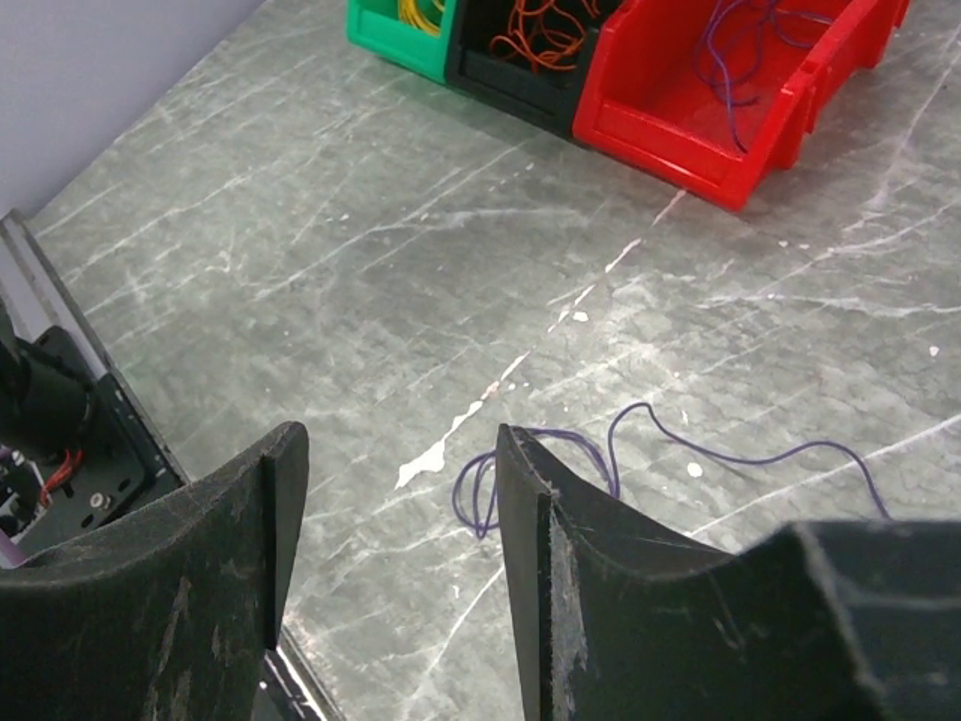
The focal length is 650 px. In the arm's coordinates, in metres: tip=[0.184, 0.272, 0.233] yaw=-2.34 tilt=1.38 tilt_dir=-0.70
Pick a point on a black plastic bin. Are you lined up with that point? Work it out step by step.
Black plastic bin: at (535, 96)
Where the gripper would land if lowered straight down: (559, 588)
Offset right in the picture ≈ 0.021 m (measured parallel to the ground, though from here the point appears left of the landing spot)
Offset up in the picture ≈ 0.310 m
Picture right, in the arm's axes = (cos(yaw), sin(yaw)) = (cos(-2.34), sin(-2.34)) = (-0.696, -0.718)
Picture up, in the arm's axes = (-sin(yaw), cos(yaw)) = (0.718, -0.696)
Move = offset right × picture right + offset up × picture up = 0.021 × (-0.696, -0.718) + 0.310 × (0.718, -0.696) = (0.208, -0.231) m
Goal = tip + move = (0.184, 0.272) + (0.208, -0.231) = (0.392, 0.041) m
Length of the move = √(0.208² + (-0.231)²) = 0.311 m
Lined up (within 0.02 m)? 0.311 ≥ 0.02, so no
